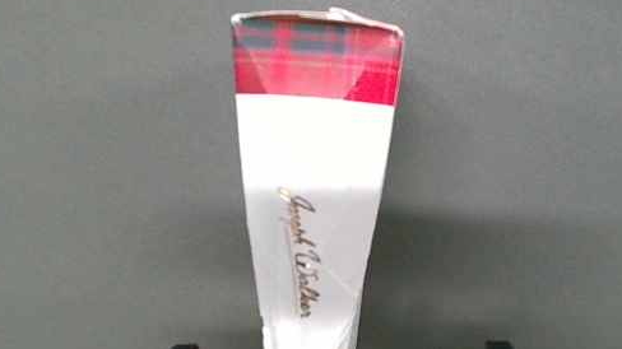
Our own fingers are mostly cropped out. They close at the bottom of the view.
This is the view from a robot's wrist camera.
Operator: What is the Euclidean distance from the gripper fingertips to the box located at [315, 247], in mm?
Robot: 59
